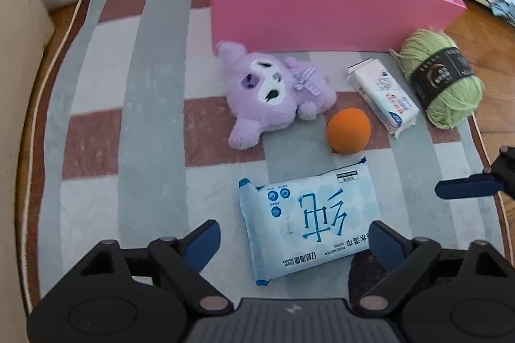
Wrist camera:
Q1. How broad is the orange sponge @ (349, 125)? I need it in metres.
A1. roughly 0.041 m

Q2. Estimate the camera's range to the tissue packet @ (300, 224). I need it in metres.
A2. roughly 0.207 m

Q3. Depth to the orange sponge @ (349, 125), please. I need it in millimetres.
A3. roughly 236 mm

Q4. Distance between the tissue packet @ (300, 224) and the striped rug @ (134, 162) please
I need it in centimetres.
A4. roughly 15.5 cm

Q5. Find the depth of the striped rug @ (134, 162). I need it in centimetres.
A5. roughly 21.5 cm

